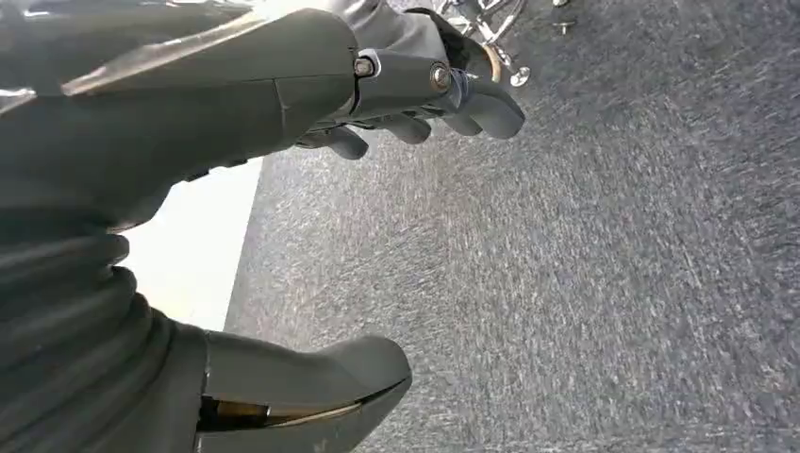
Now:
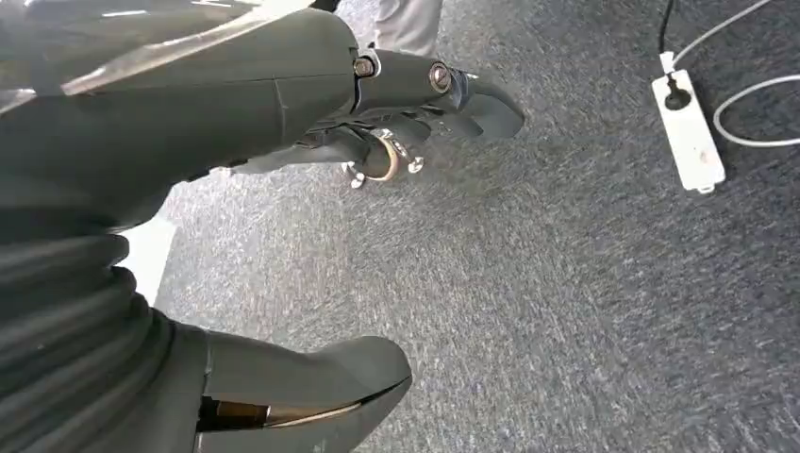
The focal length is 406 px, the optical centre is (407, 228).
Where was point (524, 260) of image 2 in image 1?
[652, 189]
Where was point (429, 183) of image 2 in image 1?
[536, 98]
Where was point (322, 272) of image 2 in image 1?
[409, 194]
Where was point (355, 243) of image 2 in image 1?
[446, 164]
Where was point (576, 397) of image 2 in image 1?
[711, 352]
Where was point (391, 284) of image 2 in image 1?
[485, 210]
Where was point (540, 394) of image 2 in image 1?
[661, 343]
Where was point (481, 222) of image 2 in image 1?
[599, 143]
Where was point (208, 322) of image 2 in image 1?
[297, 239]
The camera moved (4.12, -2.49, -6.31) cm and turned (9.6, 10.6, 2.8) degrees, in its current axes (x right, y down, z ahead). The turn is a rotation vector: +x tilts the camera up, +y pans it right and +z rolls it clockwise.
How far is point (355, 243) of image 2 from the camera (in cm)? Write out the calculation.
In image 1: (446, 164)
Lens distortion: small
With the camera's turn undone = (446, 164) rotated by (-9.6, -10.6, -2.8) degrees = (369, 233)
Disparity in x = 369 - 355 = 14 px
Pixels from centre = 369 - 407 = -38 px
Depth = (focal length · move right - pixels from centre · move ahead) / disparity = (406 · 4.12 - (-38) · (-6.31)) / 14 = (1672.72 - 239.78) / 14 = 1432.94 / 14 = 102.4 cm
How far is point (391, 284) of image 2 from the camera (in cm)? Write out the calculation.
In image 1: (485, 210)
Lens distortion: small
With the camera's turn undone = (485, 210) rotated by (-9.6, -10.6, -2.8) degrees = (410, 276)
Disparity in x = 410 - 391 = 19 px
Pixels from centre = 410 - 407 = 3 px
Depth = (focal length · move right - pixels from centre · move ahead) / disparity = (406 · 4.12 - 3 · (-6.31)) / 19 = (1672.72 - (-18.93)) / 19 = 1691.65 / 19 = 89.0 cm
